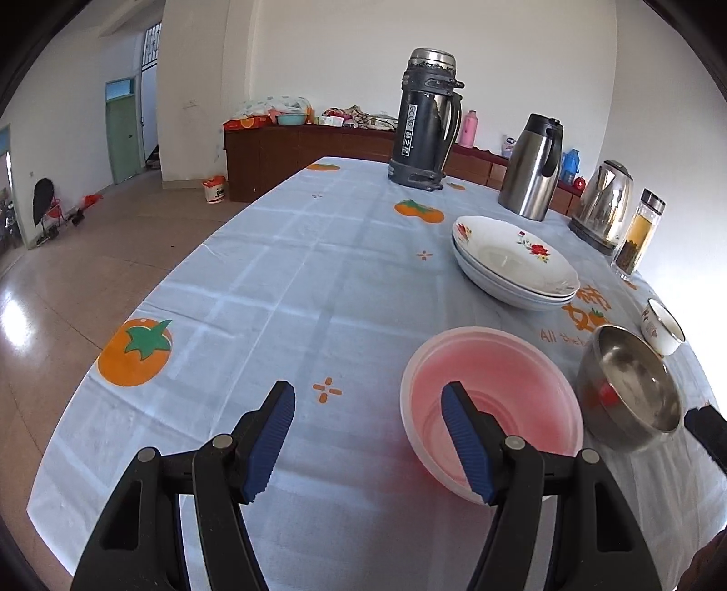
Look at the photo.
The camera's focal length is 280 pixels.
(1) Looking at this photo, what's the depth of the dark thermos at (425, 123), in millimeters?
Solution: Around 470 millimeters.
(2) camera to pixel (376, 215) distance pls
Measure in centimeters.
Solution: Around 41.6 centimeters.
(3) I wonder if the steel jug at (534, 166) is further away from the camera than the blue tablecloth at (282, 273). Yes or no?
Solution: Yes.
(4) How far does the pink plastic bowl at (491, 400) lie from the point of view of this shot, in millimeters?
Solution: Around 186 millimeters.
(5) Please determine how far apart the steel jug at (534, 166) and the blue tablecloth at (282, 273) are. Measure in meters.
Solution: Around 0.580 meters.
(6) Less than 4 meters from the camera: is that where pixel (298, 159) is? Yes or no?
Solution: Yes.
